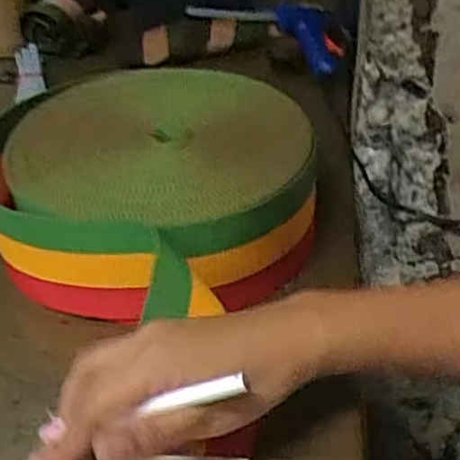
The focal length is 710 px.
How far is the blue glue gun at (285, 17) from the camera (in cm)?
74.4
